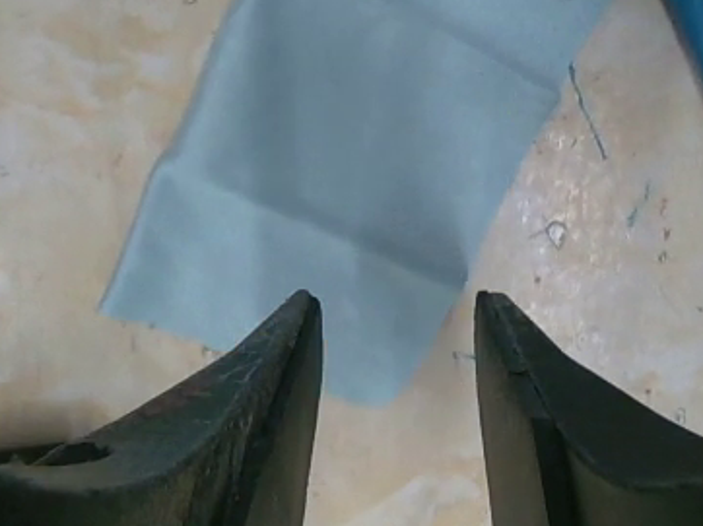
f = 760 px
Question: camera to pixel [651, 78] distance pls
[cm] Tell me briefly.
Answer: It's roughly 15.7 cm from the lens.

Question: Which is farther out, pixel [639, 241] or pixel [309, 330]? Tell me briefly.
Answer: That would be pixel [639, 241].

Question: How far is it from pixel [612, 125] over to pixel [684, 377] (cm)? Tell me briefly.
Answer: Around 6.4 cm.

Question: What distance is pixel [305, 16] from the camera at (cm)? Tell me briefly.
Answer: Roughly 15.2 cm from the viewpoint.

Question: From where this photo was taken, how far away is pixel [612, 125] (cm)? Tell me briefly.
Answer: Somewhere near 16.0 cm.

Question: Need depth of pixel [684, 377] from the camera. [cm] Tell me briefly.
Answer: Estimated at 17.7 cm.

